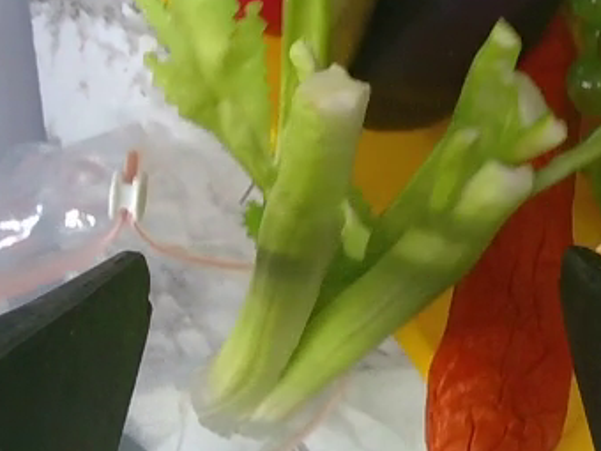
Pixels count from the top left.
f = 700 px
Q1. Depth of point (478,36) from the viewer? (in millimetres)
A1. That's 181 millimetres.

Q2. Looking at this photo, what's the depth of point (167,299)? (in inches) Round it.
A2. I'd estimate 19 inches.

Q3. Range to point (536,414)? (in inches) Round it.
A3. It's 7 inches away.

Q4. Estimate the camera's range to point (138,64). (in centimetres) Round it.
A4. Around 45 centimetres.

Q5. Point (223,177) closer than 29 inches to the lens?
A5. Yep.

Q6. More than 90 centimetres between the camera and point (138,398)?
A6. Nope.

